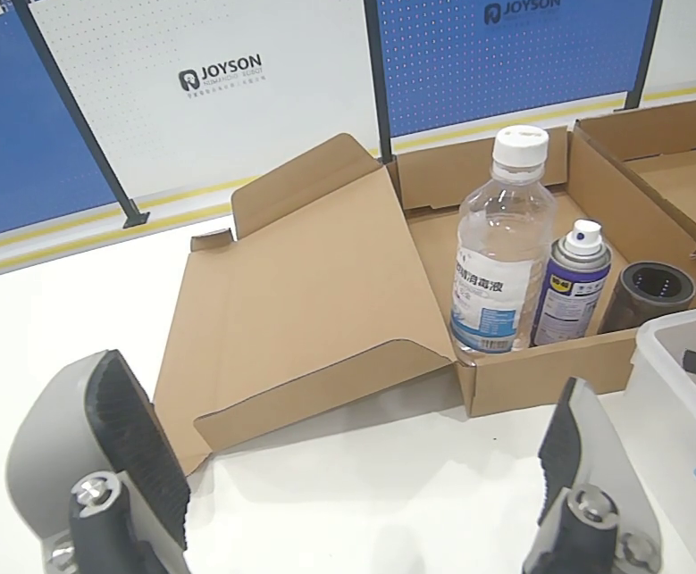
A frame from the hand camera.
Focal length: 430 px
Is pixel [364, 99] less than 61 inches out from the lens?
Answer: no
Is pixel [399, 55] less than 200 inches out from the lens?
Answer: yes
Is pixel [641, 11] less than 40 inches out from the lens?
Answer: no
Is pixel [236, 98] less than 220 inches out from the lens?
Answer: yes
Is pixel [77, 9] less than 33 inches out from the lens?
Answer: no
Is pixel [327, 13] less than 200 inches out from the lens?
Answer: yes
